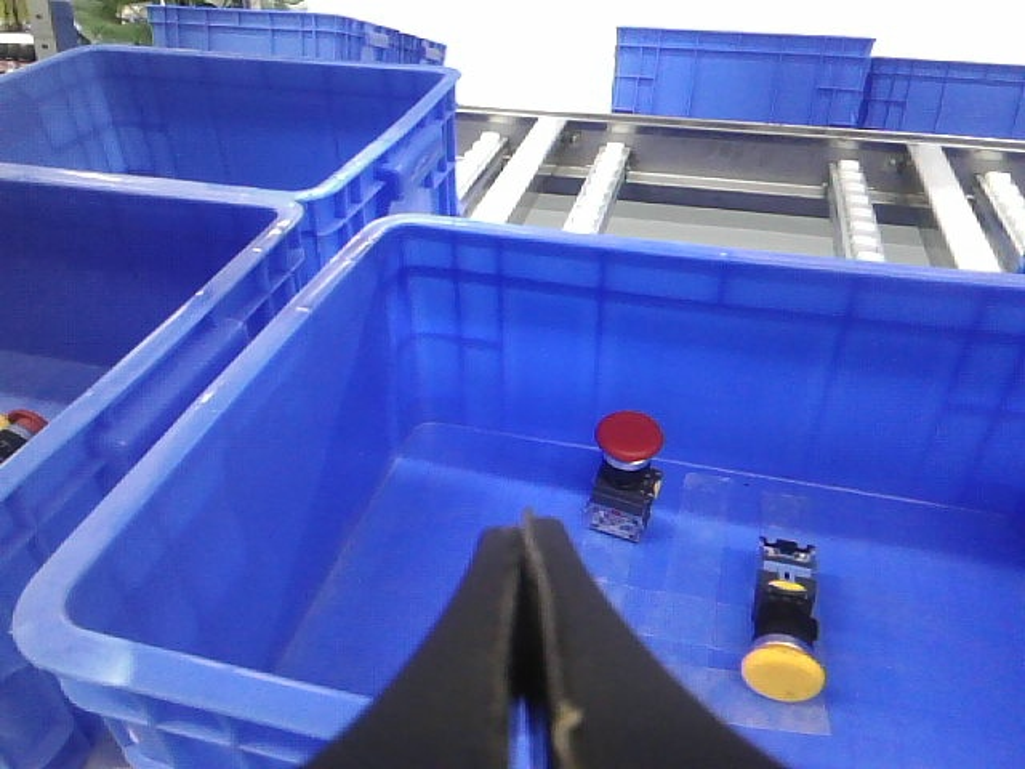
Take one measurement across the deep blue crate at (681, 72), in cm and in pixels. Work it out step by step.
Actual span ≈ 34.7 cm
Opposite edges: (615, 71), (863, 82)
Apparent span = √((863 − 615)² + (82 − 71)²) = 248 px
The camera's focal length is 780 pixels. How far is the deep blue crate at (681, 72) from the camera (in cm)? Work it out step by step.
Depth = focal length × actual span / apparent span = 780 × 34.7 / 248 = 109.1 cm
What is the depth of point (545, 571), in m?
0.097
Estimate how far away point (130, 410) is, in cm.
34.2
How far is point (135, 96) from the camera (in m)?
0.833
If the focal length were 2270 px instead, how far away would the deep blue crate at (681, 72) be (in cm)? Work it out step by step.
Depth = focal length × actual span / apparent span = 2270 × 34.7 / 248 = 317.6 cm
